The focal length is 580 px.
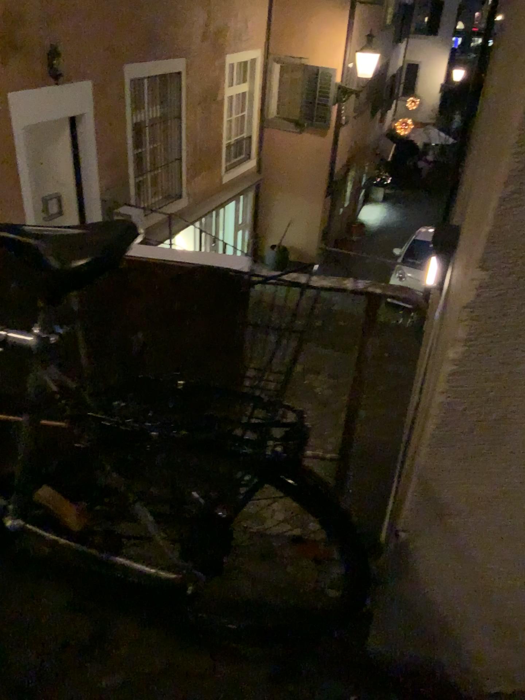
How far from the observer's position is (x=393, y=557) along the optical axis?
1.21m

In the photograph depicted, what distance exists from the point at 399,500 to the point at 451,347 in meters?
0.35

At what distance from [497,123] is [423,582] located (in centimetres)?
89

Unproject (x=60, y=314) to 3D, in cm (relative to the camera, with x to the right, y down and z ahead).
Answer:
(-43, -6, 125)

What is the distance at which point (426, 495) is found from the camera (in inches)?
43.1

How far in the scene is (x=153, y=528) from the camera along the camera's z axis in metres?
1.16

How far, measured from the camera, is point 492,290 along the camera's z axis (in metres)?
0.86

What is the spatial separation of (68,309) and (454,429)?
32.1 inches

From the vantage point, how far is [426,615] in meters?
1.25

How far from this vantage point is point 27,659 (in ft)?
4.43

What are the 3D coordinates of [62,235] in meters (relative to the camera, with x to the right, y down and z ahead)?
(-0.28, -0.15, 0.83)

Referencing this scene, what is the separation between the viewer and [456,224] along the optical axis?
183 cm

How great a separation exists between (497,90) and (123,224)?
2.18ft

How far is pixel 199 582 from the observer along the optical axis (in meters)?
1.52

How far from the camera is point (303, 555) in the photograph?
4.94 ft

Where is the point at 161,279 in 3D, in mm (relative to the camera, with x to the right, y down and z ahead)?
(-205, -130, 1190)
